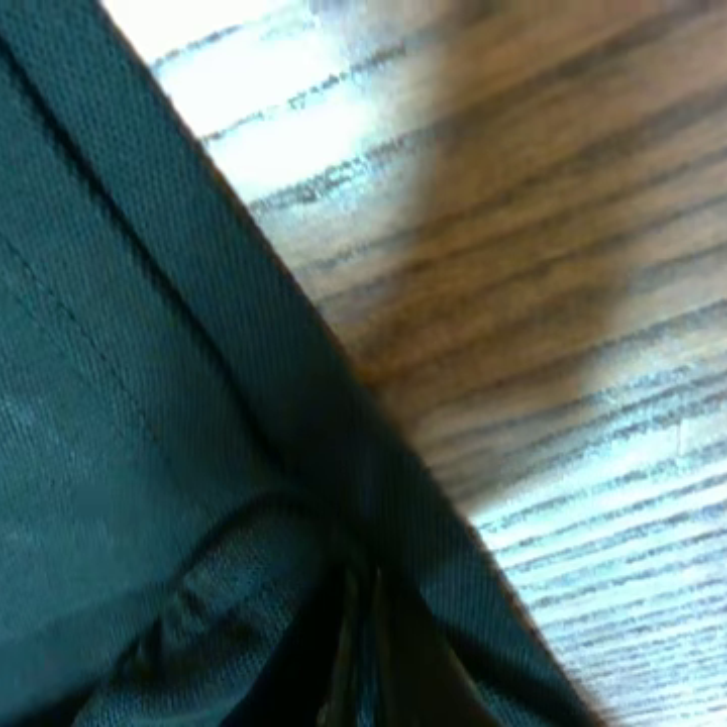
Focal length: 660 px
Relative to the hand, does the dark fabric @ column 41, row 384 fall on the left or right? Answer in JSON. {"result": "left"}
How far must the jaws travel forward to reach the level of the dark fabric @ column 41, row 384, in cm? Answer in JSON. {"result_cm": 0.8}
